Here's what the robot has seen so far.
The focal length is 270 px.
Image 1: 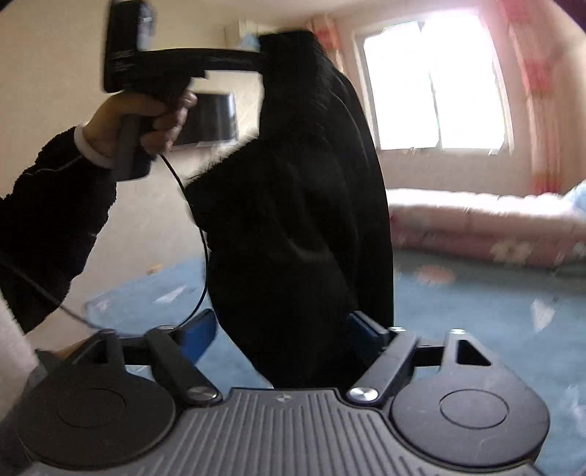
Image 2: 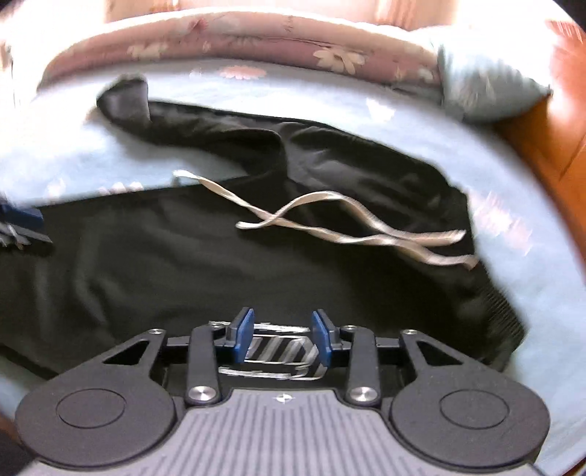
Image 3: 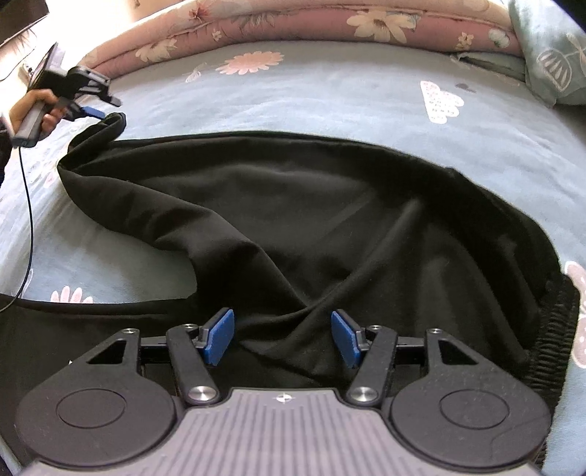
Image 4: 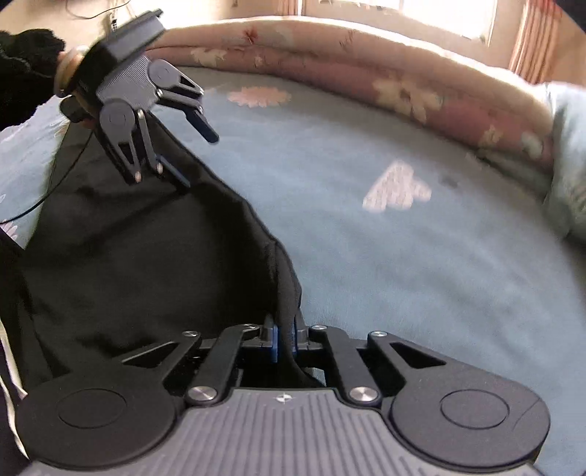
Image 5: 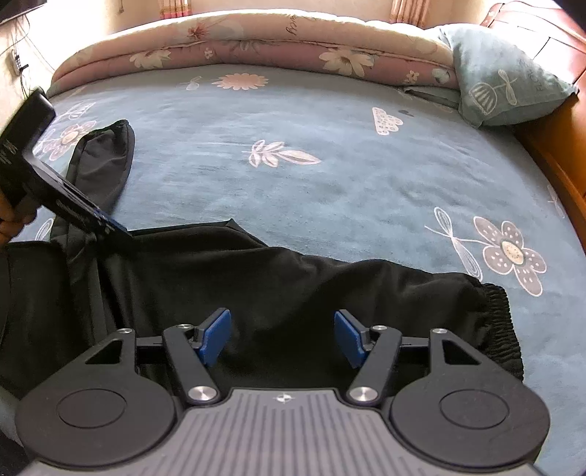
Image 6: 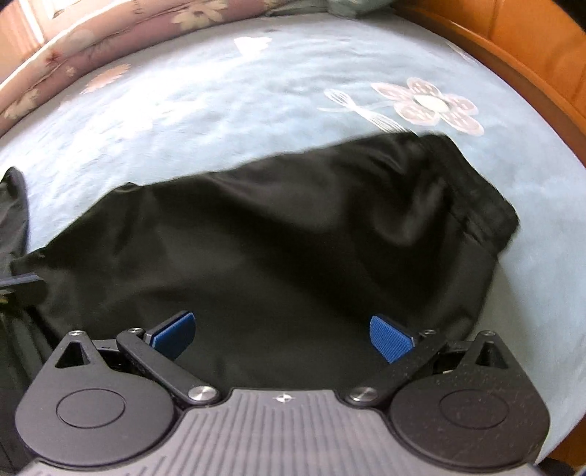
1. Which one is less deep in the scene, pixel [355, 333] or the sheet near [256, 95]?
pixel [355, 333]
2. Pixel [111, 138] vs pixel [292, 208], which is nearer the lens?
pixel [292, 208]
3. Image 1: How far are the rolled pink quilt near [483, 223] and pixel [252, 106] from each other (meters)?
2.11 meters
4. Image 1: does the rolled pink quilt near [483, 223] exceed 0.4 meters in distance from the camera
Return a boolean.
true
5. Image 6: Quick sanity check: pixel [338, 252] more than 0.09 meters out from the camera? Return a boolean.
true
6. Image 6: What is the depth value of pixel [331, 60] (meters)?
0.37 meters
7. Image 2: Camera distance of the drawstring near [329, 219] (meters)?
0.27 meters
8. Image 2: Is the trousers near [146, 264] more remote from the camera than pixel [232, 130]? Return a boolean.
false
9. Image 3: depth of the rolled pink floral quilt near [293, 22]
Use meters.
0.50 meters
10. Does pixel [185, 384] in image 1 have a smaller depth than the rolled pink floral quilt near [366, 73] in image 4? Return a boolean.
true
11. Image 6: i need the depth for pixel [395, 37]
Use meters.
0.44 meters
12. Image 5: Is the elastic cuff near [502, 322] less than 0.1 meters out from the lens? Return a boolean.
false
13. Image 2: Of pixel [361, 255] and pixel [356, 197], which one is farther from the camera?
pixel [356, 197]
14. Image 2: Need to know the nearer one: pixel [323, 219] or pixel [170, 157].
pixel [323, 219]
